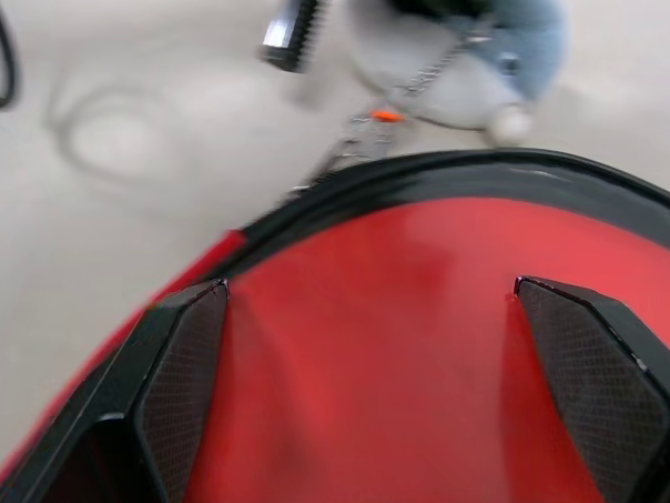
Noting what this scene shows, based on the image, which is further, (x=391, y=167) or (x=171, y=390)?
(x=391, y=167)

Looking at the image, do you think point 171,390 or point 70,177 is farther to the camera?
point 70,177

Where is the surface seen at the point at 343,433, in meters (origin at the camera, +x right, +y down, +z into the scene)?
(0.002, 0.037, 0.089)

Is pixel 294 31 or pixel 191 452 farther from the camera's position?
pixel 294 31

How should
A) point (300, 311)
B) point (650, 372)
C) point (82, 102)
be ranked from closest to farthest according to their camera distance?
point (650, 372) → point (300, 311) → point (82, 102)

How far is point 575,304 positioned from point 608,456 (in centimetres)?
2.6

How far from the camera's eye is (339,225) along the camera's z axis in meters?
0.120

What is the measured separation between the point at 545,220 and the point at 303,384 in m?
0.083

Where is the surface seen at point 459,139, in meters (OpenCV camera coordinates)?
(0.045, -0.040, 0.157)

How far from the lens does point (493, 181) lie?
132mm

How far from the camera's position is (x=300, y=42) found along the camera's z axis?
13.5 cm

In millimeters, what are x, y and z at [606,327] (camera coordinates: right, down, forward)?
(45, 12, 72)

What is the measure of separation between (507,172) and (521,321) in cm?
5.1

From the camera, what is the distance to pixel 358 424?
0.090m

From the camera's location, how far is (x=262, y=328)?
4.03 inches

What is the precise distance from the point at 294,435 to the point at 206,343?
1.02 inches

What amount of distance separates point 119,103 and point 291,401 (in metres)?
0.131

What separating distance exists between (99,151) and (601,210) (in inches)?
6.40

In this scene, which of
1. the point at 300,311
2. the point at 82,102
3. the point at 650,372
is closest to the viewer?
the point at 650,372

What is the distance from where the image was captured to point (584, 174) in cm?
13.6

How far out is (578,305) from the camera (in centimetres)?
7.9

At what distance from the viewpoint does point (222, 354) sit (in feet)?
0.321

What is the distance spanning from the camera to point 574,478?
0.078 m
